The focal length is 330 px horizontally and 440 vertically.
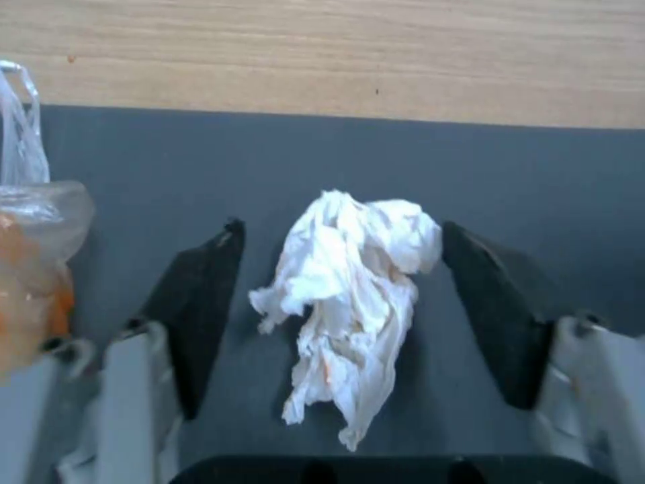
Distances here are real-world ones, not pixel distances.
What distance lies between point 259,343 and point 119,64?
16.0cm

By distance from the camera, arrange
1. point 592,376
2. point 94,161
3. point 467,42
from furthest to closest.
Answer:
point 467,42, point 94,161, point 592,376

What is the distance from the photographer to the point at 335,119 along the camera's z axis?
0.660 ft

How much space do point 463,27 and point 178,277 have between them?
0.923 feet

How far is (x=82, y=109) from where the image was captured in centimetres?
17.2

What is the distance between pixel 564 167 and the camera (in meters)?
0.22

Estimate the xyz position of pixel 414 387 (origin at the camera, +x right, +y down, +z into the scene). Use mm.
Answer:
(39, 48, 139)

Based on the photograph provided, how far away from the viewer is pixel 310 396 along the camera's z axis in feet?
0.38

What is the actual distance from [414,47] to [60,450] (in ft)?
0.87

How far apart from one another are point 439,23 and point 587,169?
139 mm

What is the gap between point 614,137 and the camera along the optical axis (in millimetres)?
243

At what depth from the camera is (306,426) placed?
0.13 m

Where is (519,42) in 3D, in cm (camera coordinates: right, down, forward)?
(16.9, -12.5, 28.0)

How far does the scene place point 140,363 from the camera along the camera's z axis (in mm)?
70

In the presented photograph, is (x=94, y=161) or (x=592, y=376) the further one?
(x=94, y=161)

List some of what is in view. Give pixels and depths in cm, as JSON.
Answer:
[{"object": "bun", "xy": [33, 270], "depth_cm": 9.6}, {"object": "crumpled white tissue", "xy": [353, 288], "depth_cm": 11.7}]

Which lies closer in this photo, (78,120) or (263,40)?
(78,120)

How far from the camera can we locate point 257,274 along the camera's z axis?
0.15 meters
